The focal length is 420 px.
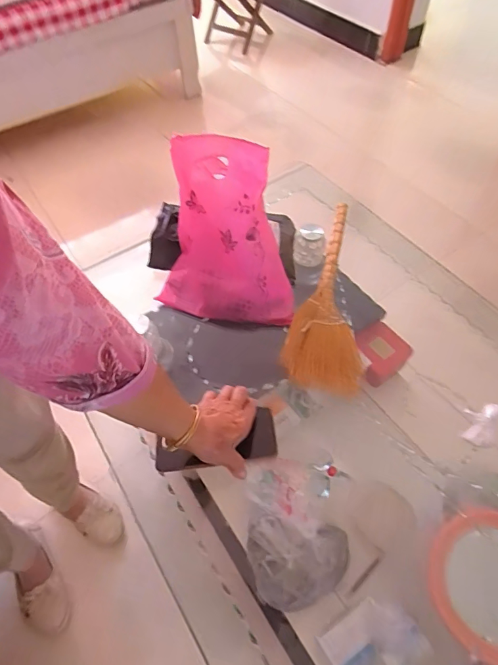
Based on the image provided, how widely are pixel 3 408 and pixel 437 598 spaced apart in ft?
2.099

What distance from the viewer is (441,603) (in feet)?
1.805

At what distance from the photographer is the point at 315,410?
2.637 ft

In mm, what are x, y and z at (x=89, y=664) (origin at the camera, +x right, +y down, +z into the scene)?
(-318, 659, 847)

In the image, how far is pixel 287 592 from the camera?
64.3 cm

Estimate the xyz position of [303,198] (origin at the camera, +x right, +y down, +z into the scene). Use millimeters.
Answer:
(115, -281, 870)

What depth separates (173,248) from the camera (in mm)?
743

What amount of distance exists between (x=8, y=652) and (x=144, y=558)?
0.290 meters

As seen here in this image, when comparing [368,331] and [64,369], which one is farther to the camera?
[368,331]

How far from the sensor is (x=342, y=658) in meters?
0.593

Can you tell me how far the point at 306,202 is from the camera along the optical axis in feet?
2.865

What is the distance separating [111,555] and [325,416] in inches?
22.20

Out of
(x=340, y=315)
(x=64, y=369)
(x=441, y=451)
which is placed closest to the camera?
(x=64, y=369)

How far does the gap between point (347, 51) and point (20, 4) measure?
1431mm

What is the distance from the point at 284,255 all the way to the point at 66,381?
0.492 metres

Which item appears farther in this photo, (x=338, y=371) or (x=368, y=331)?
(x=368, y=331)

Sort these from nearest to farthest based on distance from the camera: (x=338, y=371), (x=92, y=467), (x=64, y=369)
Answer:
(x=64, y=369) < (x=338, y=371) < (x=92, y=467)

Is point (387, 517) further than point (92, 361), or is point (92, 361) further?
point (387, 517)

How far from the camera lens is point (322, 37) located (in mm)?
2086

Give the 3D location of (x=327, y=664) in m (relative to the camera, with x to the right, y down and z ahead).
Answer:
(0.112, 0.470, 0.603)

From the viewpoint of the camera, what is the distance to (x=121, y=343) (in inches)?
12.80

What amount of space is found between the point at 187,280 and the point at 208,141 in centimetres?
22.1

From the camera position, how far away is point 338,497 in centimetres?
69.6
